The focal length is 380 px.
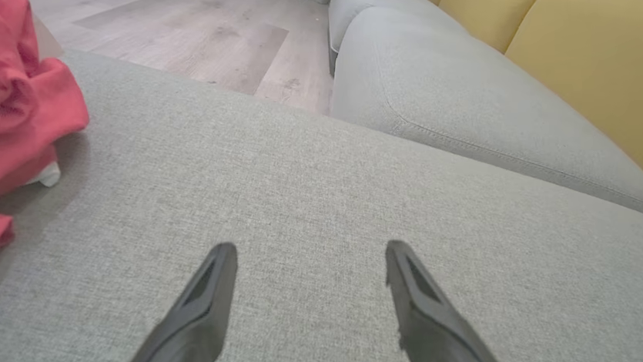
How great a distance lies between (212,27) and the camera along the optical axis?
1869mm

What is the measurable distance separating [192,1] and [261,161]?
2246 mm

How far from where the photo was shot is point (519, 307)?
207 mm

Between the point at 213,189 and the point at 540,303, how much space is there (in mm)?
203

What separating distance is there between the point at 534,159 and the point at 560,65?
77.5 centimetres

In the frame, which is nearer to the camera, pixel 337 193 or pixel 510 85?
pixel 337 193

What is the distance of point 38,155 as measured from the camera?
0.162 meters

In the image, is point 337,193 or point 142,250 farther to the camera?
point 337,193

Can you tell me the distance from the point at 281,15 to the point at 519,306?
2640 mm

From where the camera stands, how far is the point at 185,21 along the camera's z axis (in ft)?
5.951

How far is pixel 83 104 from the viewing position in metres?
0.208

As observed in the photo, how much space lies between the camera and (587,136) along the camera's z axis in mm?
704

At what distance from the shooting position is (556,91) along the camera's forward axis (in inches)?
45.47

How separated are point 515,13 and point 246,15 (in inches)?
54.97

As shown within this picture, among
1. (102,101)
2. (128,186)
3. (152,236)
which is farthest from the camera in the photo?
(102,101)

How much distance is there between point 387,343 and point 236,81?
1360mm

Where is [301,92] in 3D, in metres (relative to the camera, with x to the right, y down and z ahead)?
(-0.076, -0.335, 1.495)

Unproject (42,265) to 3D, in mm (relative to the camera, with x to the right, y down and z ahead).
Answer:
(-116, 35, 149)

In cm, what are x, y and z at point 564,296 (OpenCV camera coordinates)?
(15.1, 7.1, 22.8)

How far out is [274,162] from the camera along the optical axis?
0.865 feet

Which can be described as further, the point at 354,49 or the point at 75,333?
the point at 354,49

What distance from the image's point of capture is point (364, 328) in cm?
16.7

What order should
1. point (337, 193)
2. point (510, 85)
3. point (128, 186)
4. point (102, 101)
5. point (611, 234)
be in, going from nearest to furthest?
point (128, 186)
point (337, 193)
point (102, 101)
point (611, 234)
point (510, 85)
